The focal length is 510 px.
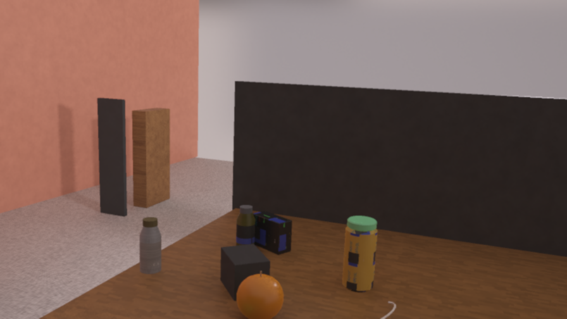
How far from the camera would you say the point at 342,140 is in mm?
1399

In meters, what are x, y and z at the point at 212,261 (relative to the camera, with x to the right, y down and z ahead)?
(-0.157, 0.225, 1.131)

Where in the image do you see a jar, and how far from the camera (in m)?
[359, 254], 0.987 m

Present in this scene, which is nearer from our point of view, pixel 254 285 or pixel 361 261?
pixel 254 285

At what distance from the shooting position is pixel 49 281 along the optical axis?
8.610 ft

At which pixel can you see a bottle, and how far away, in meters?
[245,226], 1.195 meters

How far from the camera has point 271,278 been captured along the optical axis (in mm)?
879

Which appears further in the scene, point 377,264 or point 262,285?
point 377,264

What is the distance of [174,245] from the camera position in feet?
4.00

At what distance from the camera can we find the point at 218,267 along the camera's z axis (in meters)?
1.10

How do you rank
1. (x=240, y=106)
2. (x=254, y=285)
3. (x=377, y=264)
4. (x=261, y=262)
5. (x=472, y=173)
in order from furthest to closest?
(x=240, y=106)
(x=472, y=173)
(x=377, y=264)
(x=261, y=262)
(x=254, y=285)

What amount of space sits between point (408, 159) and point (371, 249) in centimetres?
42.5

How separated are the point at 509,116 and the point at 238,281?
768 mm

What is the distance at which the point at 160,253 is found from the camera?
106.4 cm

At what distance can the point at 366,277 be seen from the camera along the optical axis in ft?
3.27

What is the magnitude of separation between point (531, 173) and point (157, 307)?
0.92 m

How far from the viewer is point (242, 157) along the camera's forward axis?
1.51 meters

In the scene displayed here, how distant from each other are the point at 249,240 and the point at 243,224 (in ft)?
0.14

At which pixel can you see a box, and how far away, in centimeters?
(241,266), 94.1 centimeters

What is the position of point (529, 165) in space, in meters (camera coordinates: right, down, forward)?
(0.596, 0.015, 1.244)
